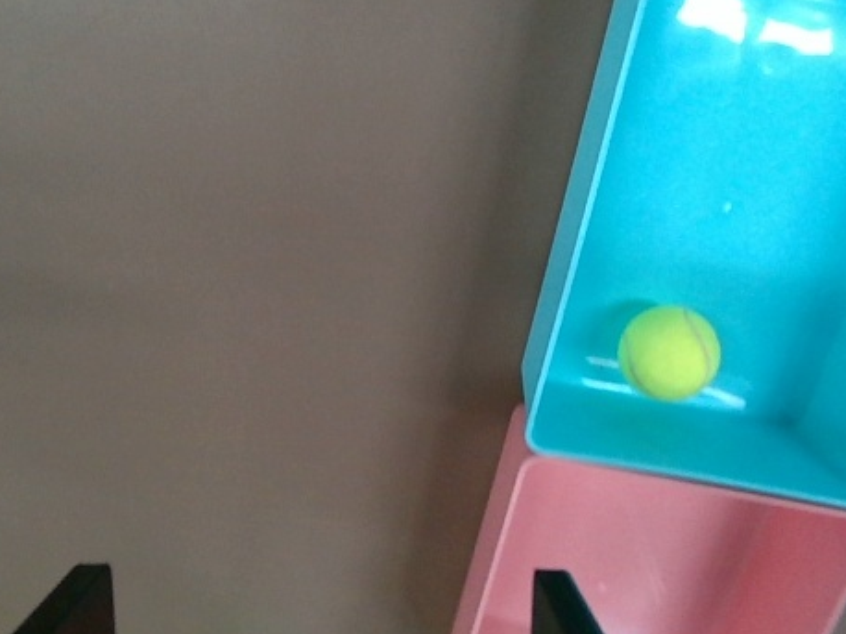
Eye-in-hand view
I'm wondering whether the yellow-green tennis ball is less wide than 3 cm.
=> no
